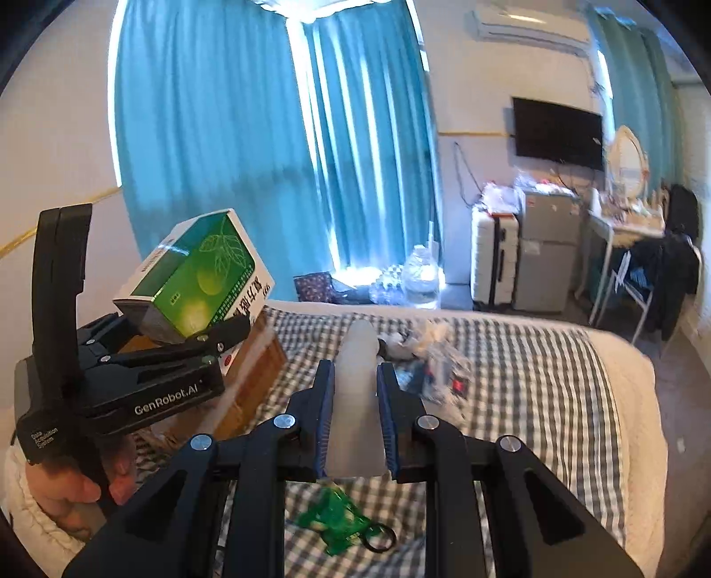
[request] what depth is the point at (521, 178) at
[A] 55.2 inches
[B] 112.3 inches
[C] 38.7 inches
[D] 78.7 inches
[reply] A
[request] Check whether the distance from the camera to the point at (456, 84) exceeds 120 inches.
[A] Yes
[B] No
[reply] B
[request] The pale tube at (356, 390) vs the bed at (556, 379): is the first one nearer the camera?
[A] Yes
[B] No
[reply] A
[request] Distance between the bed at (556, 379) and the pale tube at (356, 390) please
[A] 7.7 inches
[B] 2.2 inches
[C] 4.1 inches
[D] 14.3 inches
[reply] D
[request] What distance is there between the carton at (253, 369) and the point at (212, 190)?
[A] 21.9 inches
[B] 40.6 inches
[reply] B
[request] Less than 20 inches from the camera: is that where the carton at (253, 369) is?
[A] Yes
[B] No
[reply] A
[request] Where along the depth axis is the point at (384, 143), counting from the camera?
[A] 15.8 inches
[B] 144.3 inches
[C] 33.0 inches
[D] 69.0 inches
[reply] D
[request] Work out how far the point at (212, 190) is from the camera's viewpoint.
[A] 24.1 inches
[B] 41.5 inches
[C] 71.5 inches
[D] 13.9 inches
[reply] B
